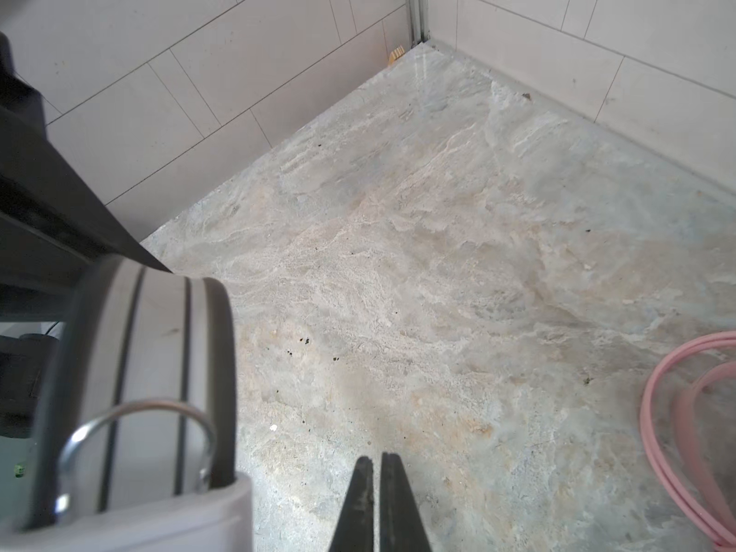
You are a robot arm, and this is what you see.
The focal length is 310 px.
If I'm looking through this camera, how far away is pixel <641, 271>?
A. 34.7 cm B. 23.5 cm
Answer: A
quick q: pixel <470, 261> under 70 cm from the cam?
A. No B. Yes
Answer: B
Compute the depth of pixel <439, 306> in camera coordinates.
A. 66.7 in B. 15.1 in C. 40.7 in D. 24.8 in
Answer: B
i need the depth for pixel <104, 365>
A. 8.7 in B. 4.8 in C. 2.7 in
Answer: C
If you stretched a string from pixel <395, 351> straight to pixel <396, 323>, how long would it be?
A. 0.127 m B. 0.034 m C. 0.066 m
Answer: B
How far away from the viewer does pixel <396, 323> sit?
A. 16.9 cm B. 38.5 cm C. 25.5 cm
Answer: B
